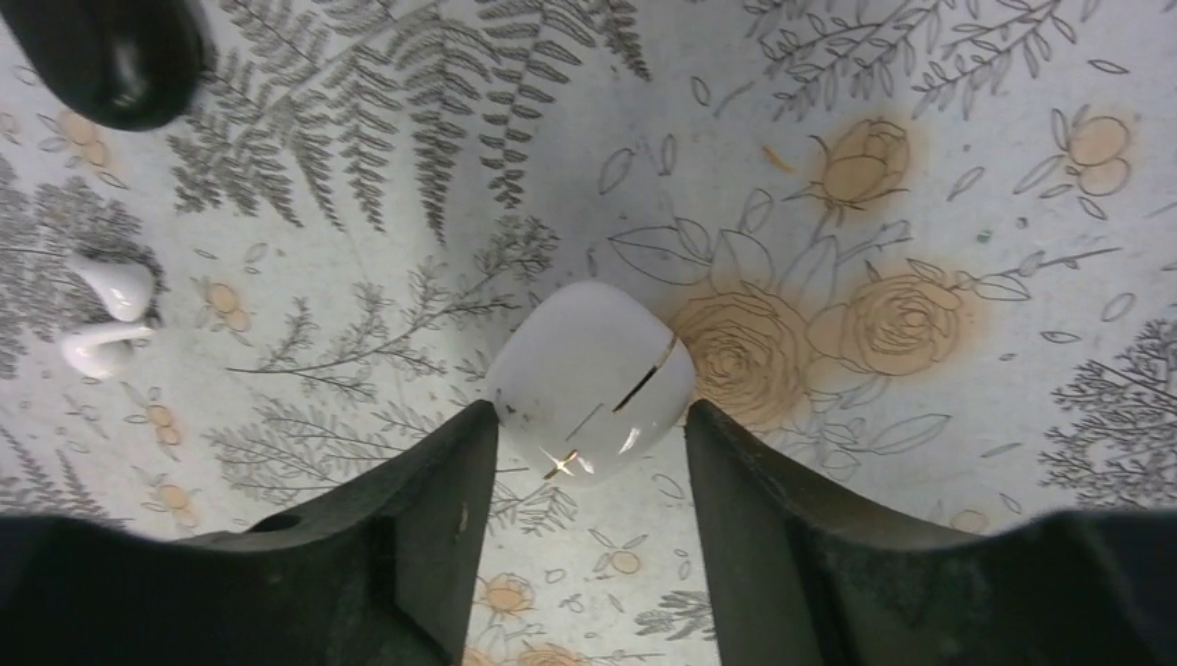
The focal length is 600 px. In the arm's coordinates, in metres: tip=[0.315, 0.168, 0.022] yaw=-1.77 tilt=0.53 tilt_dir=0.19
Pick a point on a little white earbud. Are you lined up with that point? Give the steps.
Little white earbud: pixel (96, 347)
Spot straight below the gripper: (590, 413)
Error right in the image ≈ -0.163 m
Error up in the image ≈ 0.001 m
Image right, in the arm's axes = (cos(yaw), sin(yaw)) = (cos(-1.77), sin(-1.77)) = (-0.198, -0.980)
Image up, in the arm's axes = (-sin(yaw), cos(yaw)) = (0.980, -0.198)
Move = error right × image right + error up × image up = -0.163 × (-0.198, -0.980) + 0.001 × (0.980, -0.198) = (0.033, 0.160) m
New position = tip + move = (0.315, 0.168) + (0.033, 0.160) = (0.348, 0.328) m
Length of the move = √(0.033² + 0.160²) = 0.163 m
Lined up (within 0.02 m)? 0.163 ≥ 0.02, so no
